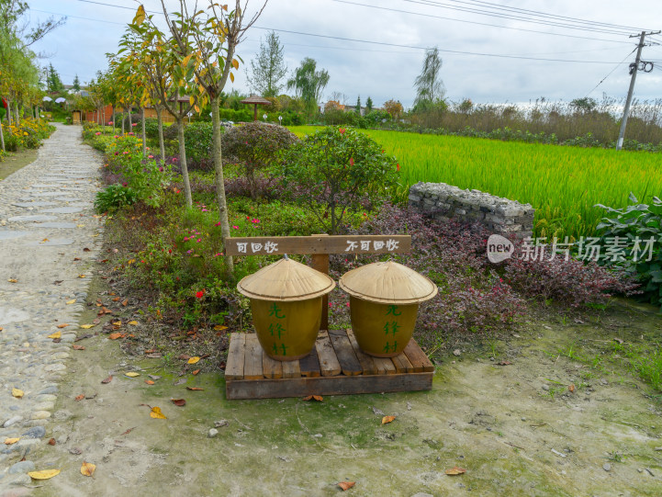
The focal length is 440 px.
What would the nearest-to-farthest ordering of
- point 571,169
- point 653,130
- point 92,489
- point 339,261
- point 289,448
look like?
point 92,489 < point 289,448 < point 339,261 < point 571,169 < point 653,130

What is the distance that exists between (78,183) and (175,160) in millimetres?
2157

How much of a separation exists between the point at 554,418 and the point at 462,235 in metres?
2.80

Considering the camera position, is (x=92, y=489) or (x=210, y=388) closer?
(x=92, y=489)

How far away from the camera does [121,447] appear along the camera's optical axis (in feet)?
7.46

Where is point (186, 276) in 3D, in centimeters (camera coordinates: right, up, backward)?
(-137, -27, -414)

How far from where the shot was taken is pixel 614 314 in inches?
175

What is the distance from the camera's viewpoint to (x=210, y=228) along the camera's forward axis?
4564 mm

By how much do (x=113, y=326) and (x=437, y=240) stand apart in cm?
376

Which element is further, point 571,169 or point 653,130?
point 653,130

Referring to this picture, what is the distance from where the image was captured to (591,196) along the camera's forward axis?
5904mm

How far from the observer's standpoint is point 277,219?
6.20 m

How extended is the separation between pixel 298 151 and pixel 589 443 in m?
4.57

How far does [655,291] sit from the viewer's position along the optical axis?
469 cm

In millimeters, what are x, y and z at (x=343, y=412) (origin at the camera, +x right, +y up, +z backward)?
(79, -1013, -2715)

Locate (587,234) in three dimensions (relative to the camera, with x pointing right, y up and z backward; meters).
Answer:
(3.15, 0.17, -5.44)

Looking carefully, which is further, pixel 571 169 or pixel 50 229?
pixel 571 169

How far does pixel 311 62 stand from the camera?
1677 inches

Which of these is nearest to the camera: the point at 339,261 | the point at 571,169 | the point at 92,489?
the point at 92,489

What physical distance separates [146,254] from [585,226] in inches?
205

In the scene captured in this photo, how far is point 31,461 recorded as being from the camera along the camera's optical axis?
2134mm

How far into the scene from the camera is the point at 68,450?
7.32 feet

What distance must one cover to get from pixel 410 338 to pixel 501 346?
3.43 ft
